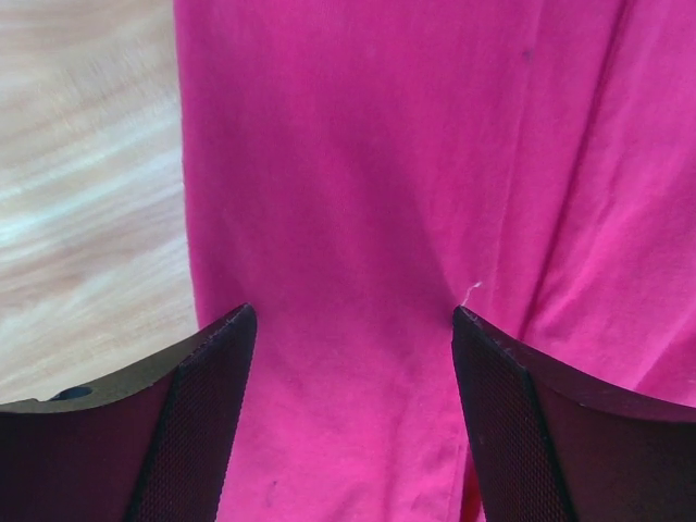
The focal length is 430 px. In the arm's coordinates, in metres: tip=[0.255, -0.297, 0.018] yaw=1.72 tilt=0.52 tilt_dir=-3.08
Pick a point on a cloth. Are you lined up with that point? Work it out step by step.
Cloth: pixel (397, 160)
Going straight down, the gripper lands at: (351, 311)
Error right in the image ≈ 0.014 m
Error up in the image ≈ 0.055 m
Image right, in the arm's axes = (cos(yaw), sin(yaw)) = (cos(1.72), sin(1.72)) = (-0.149, 0.989)
Image up, in the arm's axes = (-sin(yaw), cos(yaw)) = (-0.989, -0.149)
Move = error right × image right + error up × image up = 0.014 × (-0.149, 0.989) + 0.055 × (-0.989, -0.149) = (-0.056, 0.006) m
Target = tip + move = (0.255, -0.297) + (-0.056, 0.006) = (0.199, -0.291) m
Distance to move = √((-0.056)² + 0.006²) = 0.056 m
Lined up (within 0.02 m)? 0.056 ≥ 0.02, so no
